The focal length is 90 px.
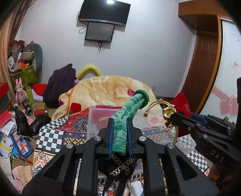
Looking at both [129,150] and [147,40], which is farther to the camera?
[147,40]

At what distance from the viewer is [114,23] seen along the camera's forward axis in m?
1.034

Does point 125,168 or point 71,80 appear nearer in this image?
point 125,168

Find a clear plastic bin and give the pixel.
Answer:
(99, 119)

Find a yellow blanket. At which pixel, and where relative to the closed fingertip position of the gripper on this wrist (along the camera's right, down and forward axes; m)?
(105,90), offset (-0.116, -0.086, 0.578)

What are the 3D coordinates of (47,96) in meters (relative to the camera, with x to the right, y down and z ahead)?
(-0.567, -0.008, 0.554)

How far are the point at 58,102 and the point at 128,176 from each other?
0.687 m

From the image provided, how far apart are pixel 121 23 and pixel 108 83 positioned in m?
1.034

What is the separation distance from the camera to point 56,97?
571 millimetres

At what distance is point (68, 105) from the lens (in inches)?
19.98

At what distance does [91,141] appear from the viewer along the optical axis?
7.5cm

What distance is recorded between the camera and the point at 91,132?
0.549 ft

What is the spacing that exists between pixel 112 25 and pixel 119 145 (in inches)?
57.24

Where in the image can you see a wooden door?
(202,67)

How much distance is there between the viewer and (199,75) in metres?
1.457

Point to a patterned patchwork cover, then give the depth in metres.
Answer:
[60,133], 0.207 metres

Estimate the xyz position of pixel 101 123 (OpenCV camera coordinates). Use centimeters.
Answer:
(-5.2, 7.1, 24.3)

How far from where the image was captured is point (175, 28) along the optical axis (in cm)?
124.7

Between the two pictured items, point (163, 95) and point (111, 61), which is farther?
point (163, 95)

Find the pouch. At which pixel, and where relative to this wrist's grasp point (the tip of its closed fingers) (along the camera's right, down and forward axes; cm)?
(180,104), offset (9.9, -2.3, -0.2)

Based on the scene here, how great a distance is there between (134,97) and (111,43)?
4.592 feet

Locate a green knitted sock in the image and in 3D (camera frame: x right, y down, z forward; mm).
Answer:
[128, 111], at (10, 20, 126)

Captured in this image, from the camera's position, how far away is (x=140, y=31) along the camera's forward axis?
1.227m
